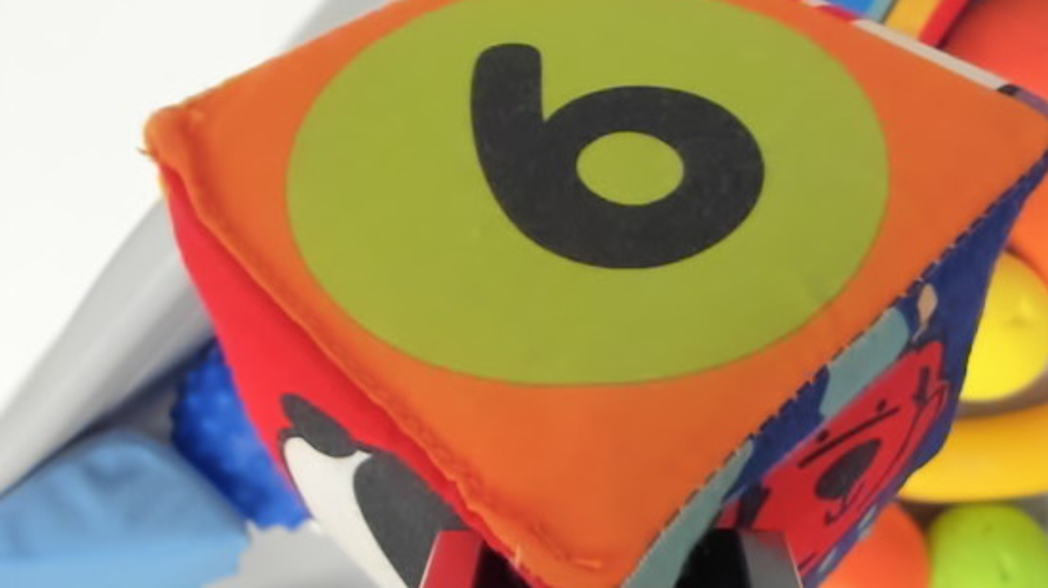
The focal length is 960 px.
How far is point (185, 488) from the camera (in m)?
0.350
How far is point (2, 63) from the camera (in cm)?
39.4
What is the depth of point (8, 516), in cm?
33.3
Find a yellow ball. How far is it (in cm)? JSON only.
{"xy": [1020, 318], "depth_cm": 37.4}
